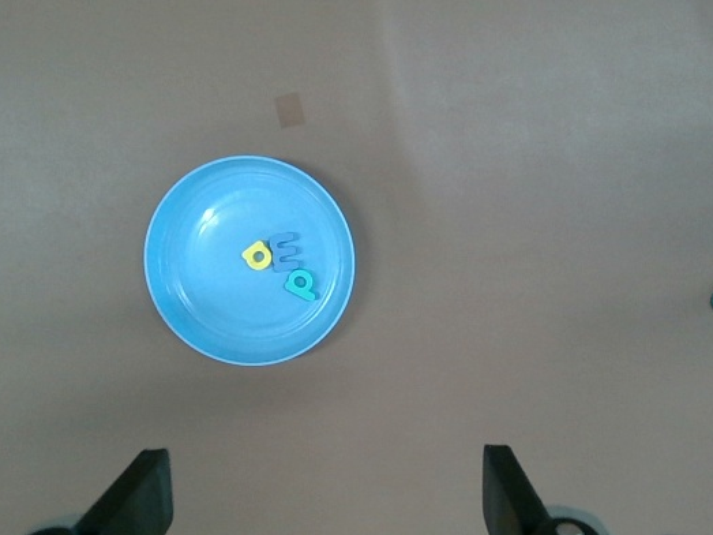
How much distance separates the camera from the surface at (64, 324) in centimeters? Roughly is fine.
53 cm
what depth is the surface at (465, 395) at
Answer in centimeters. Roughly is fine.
54 cm
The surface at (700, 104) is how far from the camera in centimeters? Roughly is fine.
49 cm
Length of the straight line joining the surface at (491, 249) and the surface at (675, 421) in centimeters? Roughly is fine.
26 cm
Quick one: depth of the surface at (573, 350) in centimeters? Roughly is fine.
53 cm
